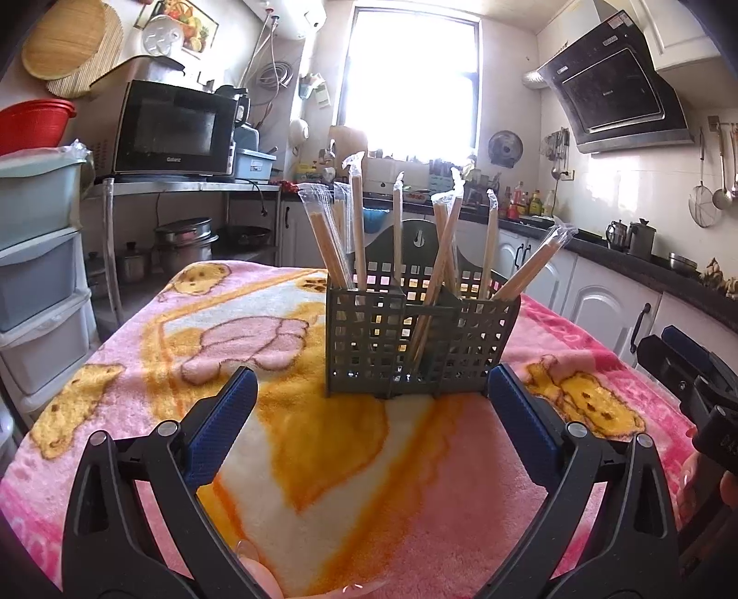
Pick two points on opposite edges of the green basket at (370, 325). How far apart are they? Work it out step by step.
True size ≈ 17.5 cm
Opposite edges: (422, 393), (423, 220)
Size in pixels = √((423 − 422)² + (393 − 220)²) = 173 px
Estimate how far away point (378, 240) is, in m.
0.284
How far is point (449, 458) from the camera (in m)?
0.191
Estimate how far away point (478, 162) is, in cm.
188.9
